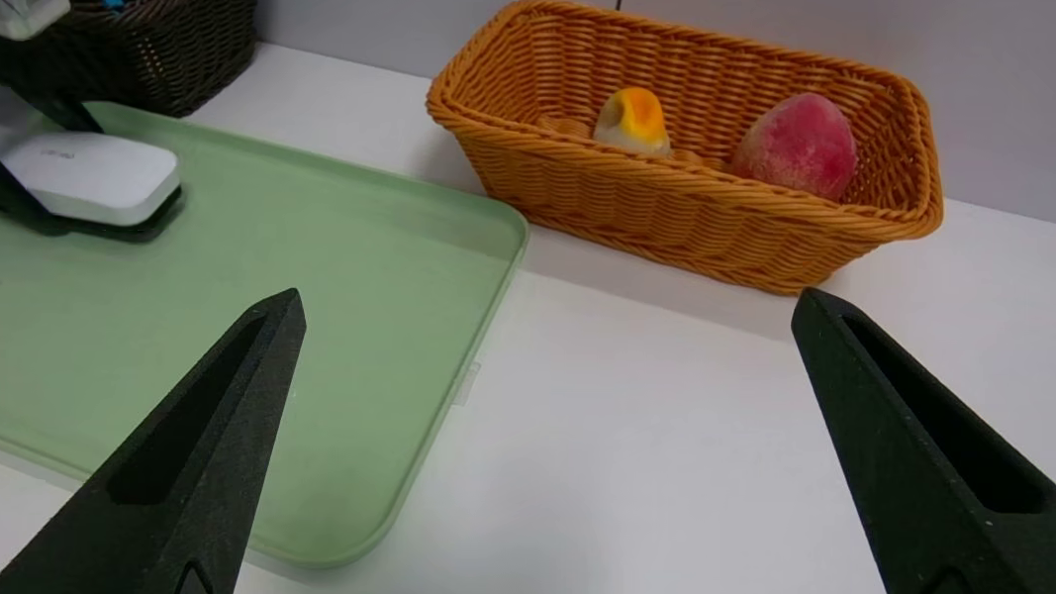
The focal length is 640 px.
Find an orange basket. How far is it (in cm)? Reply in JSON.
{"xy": [643, 220], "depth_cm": 39.6}
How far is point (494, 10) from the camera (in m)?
0.513
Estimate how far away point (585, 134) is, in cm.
50.7
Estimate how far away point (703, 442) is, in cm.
33.2
